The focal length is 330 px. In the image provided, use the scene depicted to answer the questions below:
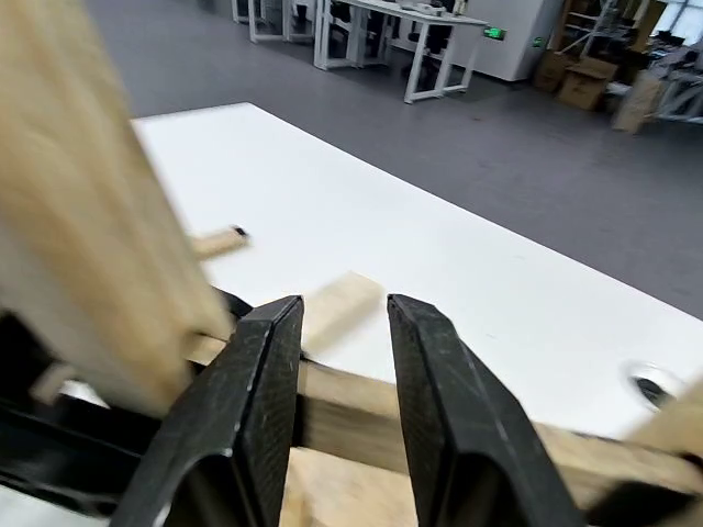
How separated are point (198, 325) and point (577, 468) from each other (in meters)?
0.10

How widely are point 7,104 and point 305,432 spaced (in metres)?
0.09

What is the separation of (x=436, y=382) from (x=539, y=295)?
1.070ft

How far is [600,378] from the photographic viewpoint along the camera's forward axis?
0.27m

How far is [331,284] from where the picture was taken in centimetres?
28.4

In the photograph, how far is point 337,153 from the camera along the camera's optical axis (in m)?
0.53

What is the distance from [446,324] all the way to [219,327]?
60 millimetres

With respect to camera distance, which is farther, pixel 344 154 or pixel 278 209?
pixel 344 154

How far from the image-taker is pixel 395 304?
80 mm

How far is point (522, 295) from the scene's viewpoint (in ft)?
1.09

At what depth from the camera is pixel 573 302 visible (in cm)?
33.4

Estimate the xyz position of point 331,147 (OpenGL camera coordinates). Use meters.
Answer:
(-0.028, 0.218, -0.539)

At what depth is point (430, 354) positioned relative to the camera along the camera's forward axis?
0.07 metres

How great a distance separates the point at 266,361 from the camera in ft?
0.21

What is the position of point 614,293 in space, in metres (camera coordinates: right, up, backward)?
(0.278, -0.011, -0.350)

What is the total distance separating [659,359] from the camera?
0.29 meters

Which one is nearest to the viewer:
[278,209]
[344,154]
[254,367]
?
[254,367]

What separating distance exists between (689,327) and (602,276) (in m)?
0.09

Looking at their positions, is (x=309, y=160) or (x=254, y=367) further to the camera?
(x=309, y=160)

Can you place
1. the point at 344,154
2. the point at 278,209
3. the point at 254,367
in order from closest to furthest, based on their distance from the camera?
the point at 254,367 → the point at 278,209 → the point at 344,154

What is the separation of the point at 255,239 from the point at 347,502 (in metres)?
0.26

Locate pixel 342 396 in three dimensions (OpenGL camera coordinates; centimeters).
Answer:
(-0.2, -3.0, -8.6)

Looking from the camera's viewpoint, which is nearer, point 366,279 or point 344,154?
point 366,279
